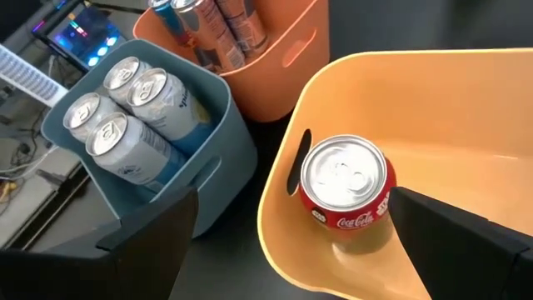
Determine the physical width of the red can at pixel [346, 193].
Approx. 2.3 in.
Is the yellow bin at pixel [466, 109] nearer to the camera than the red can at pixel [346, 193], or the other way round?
The red can.
